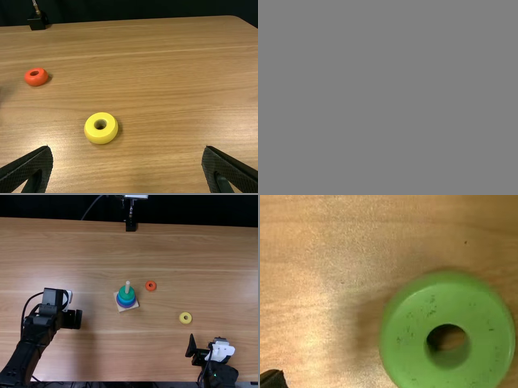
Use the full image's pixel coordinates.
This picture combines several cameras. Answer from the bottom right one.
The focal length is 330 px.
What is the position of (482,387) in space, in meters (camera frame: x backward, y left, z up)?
(-0.119, -0.035, -0.036)

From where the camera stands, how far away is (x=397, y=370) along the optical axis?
12.3cm

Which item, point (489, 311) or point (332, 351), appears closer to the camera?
point (489, 311)

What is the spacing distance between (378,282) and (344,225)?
28 mm

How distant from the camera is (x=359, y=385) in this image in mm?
146

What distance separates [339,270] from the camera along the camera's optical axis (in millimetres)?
140

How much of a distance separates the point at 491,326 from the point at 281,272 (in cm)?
8.9

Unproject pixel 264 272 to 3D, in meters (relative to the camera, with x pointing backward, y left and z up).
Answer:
(-0.144, 0.051, 0.008)

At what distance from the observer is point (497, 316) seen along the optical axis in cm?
11.5

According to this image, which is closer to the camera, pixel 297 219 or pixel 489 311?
pixel 489 311

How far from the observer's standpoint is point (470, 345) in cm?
11.9

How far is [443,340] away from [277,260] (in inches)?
3.04

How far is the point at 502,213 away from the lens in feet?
0.42

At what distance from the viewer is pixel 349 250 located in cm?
13.9

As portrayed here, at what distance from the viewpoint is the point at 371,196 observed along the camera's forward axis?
134 millimetres

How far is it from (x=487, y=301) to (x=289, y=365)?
0.293 feet

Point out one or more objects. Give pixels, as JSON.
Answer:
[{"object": "light green ring", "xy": [407, 361]}]

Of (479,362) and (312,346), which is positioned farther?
(312,346)
